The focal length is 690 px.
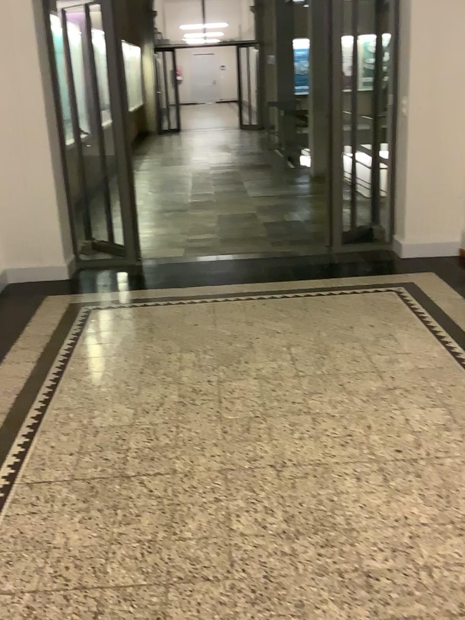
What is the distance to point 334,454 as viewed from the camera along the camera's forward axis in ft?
9.21

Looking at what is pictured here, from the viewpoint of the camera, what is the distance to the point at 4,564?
227cm

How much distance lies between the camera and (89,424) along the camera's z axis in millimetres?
3122

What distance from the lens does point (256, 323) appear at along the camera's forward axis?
13.9 ft

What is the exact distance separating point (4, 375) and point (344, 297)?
2.22 m

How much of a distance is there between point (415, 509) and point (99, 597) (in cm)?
109

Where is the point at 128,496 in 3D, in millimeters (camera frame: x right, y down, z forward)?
(-383, 685, 2593)

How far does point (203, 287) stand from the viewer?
4.91m

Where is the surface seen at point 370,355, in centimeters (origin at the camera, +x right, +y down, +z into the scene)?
(73, 24, 370)

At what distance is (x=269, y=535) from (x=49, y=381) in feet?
5.41

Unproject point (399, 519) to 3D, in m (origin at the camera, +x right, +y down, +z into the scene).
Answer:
(0.57, 0.71, 2.40)

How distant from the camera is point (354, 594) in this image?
2.08 meters

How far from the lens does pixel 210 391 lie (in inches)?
133

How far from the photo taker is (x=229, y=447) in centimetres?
289

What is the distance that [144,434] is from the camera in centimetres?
302

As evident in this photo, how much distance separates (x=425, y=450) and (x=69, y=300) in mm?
2835
